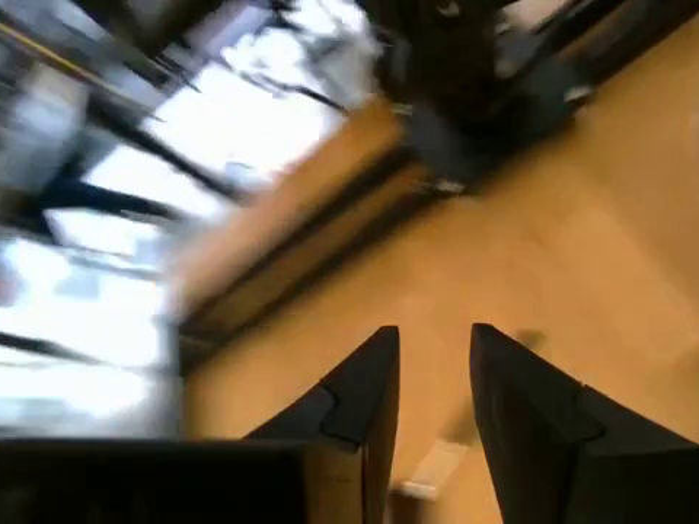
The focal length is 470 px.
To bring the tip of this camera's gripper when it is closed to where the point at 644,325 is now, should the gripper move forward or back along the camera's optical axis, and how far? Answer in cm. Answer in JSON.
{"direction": "forward", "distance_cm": 14.2}

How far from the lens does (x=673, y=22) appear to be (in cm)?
30.9

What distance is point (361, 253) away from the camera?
1.374ft

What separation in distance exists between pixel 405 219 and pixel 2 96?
191.9 cm

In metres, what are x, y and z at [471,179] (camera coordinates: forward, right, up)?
(0.353, 0.093, 0.063)

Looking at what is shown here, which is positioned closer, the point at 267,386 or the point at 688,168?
the point at 688,168

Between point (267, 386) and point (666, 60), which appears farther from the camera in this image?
point (267, 386)

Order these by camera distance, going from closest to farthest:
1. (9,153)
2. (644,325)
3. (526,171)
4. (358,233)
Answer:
(644,325), (526,171), (358,233), (9,153)

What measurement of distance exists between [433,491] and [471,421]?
50 mm

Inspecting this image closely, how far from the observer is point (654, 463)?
0.130 ft

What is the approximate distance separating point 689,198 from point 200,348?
0.43m

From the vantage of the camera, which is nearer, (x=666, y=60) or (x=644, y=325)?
(x=644, y=325)

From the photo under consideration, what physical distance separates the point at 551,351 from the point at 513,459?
0.746 feet

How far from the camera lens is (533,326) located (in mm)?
291

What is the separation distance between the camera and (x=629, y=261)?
10.59 inches

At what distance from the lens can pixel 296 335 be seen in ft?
1.41

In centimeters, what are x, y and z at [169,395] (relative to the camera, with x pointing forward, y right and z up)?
(49.3, -18.1, -13.5)

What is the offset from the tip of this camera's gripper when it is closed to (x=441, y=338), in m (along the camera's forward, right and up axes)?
(0.225, 0.046, -0.034)

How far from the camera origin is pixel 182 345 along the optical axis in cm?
50.5

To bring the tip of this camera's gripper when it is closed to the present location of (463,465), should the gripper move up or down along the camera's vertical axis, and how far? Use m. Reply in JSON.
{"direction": "down", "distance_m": 0.106}

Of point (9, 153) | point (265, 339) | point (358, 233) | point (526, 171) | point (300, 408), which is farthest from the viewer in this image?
point (9, 153)

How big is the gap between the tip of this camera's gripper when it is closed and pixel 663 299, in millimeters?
211

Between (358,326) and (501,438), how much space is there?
12.14 inches

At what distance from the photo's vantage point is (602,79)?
329 mm

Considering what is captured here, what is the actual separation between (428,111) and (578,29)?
0.13 metres

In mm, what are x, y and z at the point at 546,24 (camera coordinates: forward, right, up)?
(348, 151, 182)

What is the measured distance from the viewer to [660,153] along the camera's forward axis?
0.927 ft
